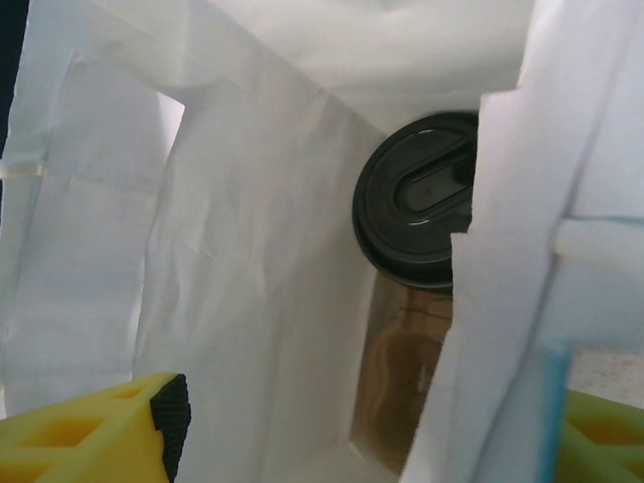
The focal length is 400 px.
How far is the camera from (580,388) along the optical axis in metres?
0.249

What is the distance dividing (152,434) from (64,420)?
0.051 feet

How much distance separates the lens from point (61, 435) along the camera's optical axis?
7.1 centimetres

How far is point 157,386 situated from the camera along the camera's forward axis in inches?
3.21

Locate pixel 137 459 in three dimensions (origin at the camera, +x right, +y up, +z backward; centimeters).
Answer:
(-3.4, -3.9, -7.1)

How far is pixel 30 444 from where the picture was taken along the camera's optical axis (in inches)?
2.52

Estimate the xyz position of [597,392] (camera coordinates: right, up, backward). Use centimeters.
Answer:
(17.2, -9.2, -24.4)

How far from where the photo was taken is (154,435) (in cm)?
7.7

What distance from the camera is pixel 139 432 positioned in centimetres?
7.2

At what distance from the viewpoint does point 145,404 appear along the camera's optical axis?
0.247 feet

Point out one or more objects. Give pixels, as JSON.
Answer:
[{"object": "takeout coffee", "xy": [418, 201]}]

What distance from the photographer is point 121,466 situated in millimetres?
66
